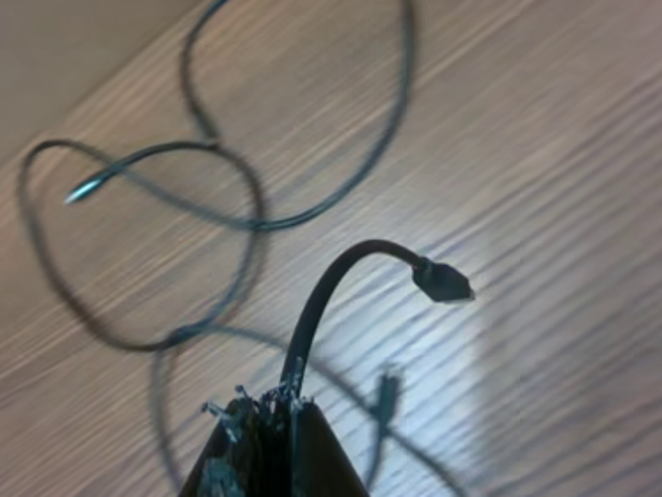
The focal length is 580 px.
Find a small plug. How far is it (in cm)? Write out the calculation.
Location: (441, 281)
Edges: (423, 262), (462, 301)
Span in pixels = sqrt((462 - 423)**2 + (301 - 262)**2) = 55 px
Real span ~ 3.1 cm
Distance from the camera = focal length * real span / span in pixels = 580 * 3.1 / 55 = 32.7 cm
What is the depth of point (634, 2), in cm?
33.6
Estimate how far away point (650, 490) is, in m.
0.277
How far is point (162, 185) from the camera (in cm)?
41.0
